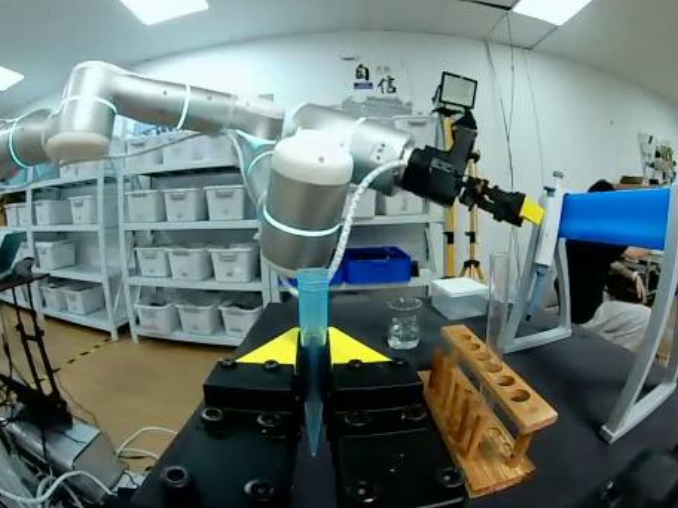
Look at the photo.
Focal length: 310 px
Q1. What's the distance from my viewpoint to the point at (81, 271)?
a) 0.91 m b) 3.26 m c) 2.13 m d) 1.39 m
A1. c

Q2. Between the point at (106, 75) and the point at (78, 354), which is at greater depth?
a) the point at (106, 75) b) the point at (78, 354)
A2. b

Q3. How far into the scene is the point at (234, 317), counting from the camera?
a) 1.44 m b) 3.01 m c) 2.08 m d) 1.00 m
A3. c

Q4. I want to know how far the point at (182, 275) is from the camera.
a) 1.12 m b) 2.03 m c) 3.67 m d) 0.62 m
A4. b

